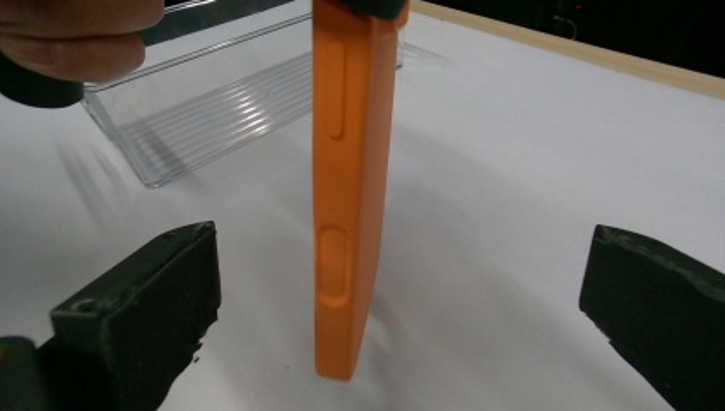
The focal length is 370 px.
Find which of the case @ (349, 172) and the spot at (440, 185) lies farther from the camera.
spot at (440, 185)
